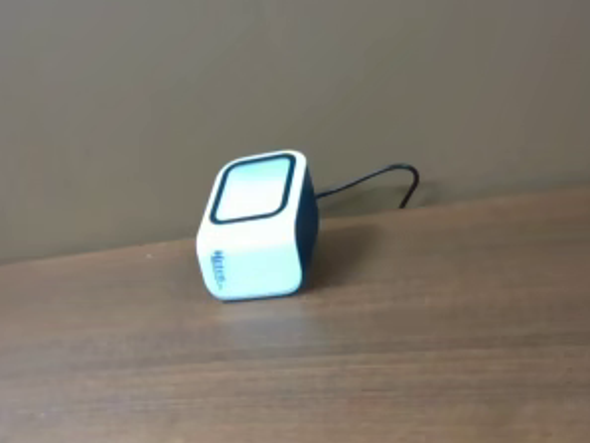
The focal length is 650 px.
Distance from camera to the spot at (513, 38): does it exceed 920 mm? nope
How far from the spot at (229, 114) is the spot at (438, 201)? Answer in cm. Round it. approximately 22 cm
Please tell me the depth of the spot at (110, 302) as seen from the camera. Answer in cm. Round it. approximately 61 cm
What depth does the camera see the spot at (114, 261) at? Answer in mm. approximately 707 mm
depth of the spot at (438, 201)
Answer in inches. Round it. approximately 25 in
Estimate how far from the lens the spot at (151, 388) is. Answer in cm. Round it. approximately 46 cm
